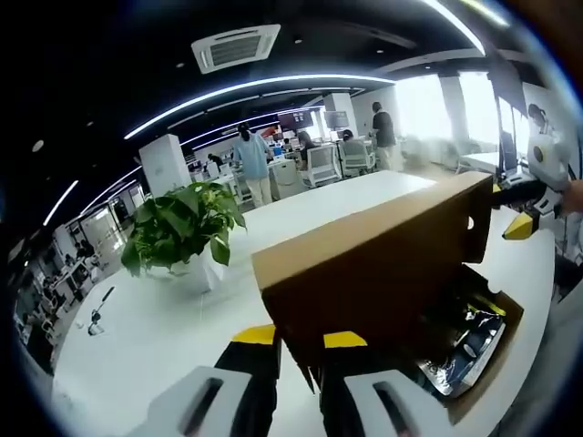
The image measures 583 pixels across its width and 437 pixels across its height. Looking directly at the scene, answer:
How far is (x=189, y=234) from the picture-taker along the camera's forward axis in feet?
1.234

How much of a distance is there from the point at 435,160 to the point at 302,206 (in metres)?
4.422

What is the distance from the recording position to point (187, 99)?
2.504 m

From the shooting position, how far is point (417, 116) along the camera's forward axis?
3.367 metres

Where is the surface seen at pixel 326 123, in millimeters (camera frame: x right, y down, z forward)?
(491, -2158, 3142)

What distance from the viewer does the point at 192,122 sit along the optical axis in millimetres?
4120

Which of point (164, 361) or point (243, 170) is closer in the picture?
point (164, 361)

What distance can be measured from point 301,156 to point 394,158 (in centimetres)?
196.7

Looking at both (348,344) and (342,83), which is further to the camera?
(342,83)

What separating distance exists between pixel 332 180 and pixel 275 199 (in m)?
1.000

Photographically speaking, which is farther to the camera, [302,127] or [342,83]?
[342,83]

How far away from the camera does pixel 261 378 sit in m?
0.057

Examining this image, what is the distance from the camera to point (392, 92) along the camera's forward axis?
11.922 feet

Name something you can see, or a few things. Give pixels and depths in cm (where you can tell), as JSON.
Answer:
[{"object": "white worktop", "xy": [164, 337], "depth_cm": 34.9}, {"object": "raised cardboard lid", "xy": [383, 264]}]

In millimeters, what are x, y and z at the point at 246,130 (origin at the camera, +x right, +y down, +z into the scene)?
(-752, -1488, 2297)

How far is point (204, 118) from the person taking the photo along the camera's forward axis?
4.252 m

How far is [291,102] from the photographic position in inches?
200.81

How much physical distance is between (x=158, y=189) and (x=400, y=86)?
7.014 meters
